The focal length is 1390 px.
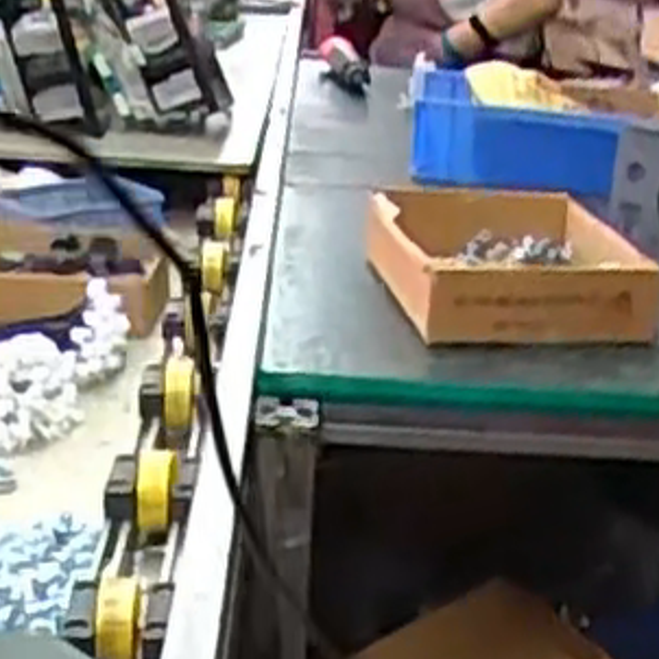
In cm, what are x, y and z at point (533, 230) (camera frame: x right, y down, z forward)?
(17.4, -8.5, 118.3)

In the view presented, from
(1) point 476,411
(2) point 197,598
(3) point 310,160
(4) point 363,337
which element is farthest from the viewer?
(3) point 310,160

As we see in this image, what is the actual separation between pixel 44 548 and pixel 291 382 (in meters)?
0.194

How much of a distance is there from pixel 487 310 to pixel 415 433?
0.114 m

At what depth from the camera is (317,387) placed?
895mm

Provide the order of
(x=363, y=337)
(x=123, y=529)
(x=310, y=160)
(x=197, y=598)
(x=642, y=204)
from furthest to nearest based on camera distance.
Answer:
(x=310, y=160), (x=642, y=204), (x=363, y=337), (x=123, y=529), (x=197, y=598)

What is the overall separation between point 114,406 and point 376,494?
0.513m

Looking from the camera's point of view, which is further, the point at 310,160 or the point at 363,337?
the point at 310,160

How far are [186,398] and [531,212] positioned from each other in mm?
383

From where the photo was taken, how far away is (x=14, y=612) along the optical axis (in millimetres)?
699

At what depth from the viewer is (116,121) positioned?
5.145 ft

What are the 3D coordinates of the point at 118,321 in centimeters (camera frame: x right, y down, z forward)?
(-16.2, -0.5, 110.7)

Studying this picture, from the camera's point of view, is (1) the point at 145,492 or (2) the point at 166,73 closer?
(1) the point at 145,492

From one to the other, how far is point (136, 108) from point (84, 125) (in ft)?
0.223

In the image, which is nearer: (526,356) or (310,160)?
(526,356)

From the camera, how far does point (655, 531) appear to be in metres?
1.465

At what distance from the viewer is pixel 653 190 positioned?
122.7 cm

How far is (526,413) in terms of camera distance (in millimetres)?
903

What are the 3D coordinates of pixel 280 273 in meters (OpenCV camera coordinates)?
(-0.038, -0.043, 1.113)

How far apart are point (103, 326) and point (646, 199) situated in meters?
0.487

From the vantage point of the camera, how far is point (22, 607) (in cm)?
70.9

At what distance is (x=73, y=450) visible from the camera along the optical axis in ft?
3.123

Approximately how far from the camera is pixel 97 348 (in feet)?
3.560
